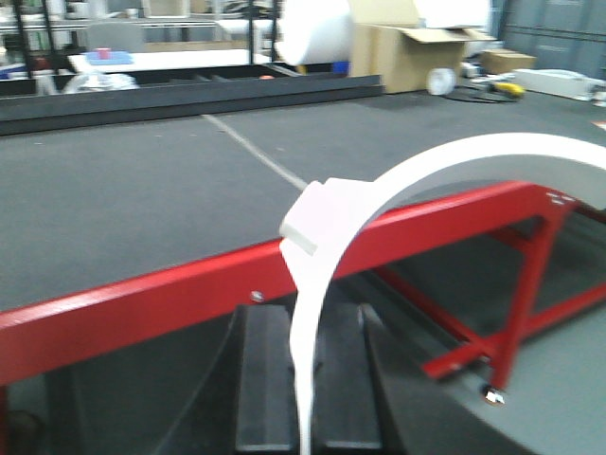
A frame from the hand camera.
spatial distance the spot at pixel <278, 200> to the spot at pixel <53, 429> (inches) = 69.0
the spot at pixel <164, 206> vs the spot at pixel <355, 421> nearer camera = spot at pixel <355, 421>
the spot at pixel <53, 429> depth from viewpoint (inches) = 77.6
